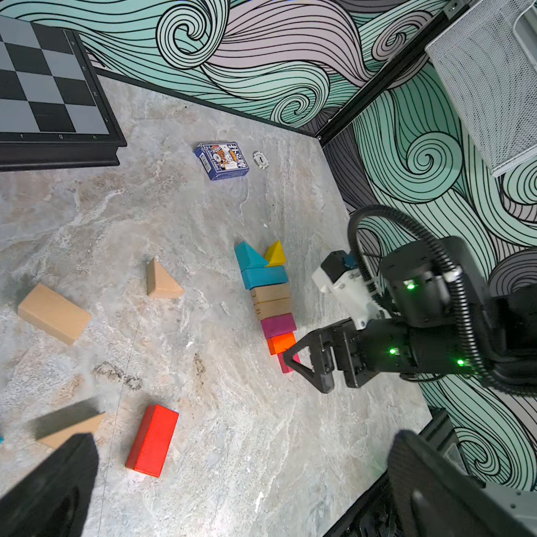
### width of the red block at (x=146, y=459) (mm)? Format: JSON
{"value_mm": 34}

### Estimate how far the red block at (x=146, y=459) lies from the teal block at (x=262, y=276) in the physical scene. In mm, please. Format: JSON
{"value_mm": 290}

